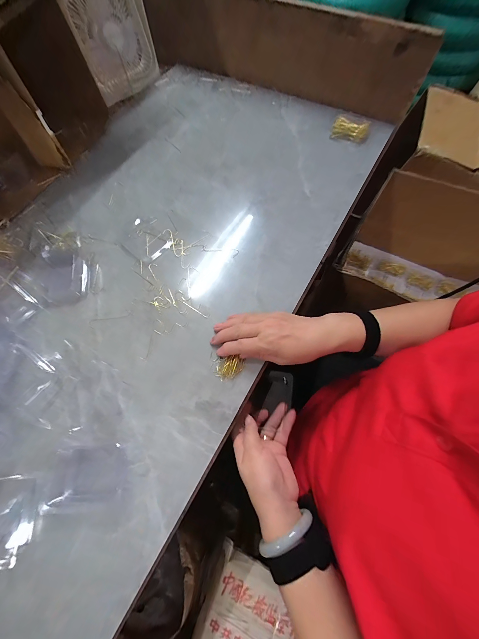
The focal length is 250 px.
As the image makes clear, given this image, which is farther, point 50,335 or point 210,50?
point 210,50

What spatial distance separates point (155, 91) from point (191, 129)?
0.663 ft

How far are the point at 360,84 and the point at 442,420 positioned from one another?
720 mm

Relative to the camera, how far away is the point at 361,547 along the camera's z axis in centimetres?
19.0

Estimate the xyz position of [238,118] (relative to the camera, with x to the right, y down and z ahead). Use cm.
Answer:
(-0.2, -46.4, 57.8)

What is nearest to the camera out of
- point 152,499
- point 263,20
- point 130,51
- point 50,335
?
point 152,499

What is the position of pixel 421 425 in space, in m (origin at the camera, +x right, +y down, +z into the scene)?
(0.150, 0.088, 0.206)

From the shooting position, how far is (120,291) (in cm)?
40.5

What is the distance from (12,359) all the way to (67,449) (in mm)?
163

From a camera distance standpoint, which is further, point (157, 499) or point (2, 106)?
point (2, 106)

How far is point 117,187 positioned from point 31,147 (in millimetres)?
177

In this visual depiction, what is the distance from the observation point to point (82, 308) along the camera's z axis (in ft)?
1.303

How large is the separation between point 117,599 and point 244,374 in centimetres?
27.6

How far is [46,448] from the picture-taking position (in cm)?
32.3

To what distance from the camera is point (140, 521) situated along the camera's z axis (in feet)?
0.958

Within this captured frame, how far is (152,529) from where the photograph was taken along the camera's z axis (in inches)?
11.37

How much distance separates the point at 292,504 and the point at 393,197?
0.713m

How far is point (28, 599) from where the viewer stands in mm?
270

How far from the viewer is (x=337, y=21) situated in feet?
1.496

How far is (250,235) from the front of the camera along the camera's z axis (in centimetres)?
44.2

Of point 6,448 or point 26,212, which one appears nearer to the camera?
point 6,448

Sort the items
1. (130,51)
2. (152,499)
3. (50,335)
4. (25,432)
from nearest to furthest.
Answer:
(152,499)
(25,432)
(50,335)
(130,51)

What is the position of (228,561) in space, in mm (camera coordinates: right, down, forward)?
(-21, 476, 491)
